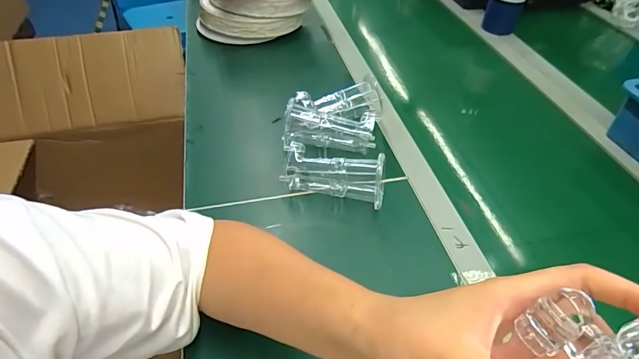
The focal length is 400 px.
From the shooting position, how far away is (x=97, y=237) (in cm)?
28.7

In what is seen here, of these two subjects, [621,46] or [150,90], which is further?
[621,46]

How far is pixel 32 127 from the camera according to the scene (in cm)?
81.9

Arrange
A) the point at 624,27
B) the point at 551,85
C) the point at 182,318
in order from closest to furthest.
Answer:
the point at 182,318
the point at 551,85
the point at 624,27

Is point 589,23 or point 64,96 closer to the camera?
point 64,96

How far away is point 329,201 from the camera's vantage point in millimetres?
524

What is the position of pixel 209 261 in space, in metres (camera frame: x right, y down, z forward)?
(-0.092, 0.069, 0.341)

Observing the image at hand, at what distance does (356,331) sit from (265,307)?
10.4 centimetres

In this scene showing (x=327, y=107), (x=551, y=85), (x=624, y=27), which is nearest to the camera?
(x=327, y=107)

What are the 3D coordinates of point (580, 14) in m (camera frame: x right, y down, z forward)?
(0.694, -0.440, 1.036)

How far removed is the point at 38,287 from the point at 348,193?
1.140ft

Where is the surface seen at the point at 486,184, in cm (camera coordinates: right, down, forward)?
(44.8, 1.4, 106.0)

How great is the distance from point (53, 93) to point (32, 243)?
707 mm

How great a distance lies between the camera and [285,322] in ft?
0.974

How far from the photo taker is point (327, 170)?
20.13 inches

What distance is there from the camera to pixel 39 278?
0.241m

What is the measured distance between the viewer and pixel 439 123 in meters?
1.231

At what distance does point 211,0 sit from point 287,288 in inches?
28.14

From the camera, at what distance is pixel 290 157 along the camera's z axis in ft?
1.696

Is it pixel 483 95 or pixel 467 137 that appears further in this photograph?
pixel 467 137

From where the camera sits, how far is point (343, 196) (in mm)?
522

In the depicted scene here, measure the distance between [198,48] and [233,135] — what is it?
0.325 meters

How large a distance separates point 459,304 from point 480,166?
93.6 centimetres
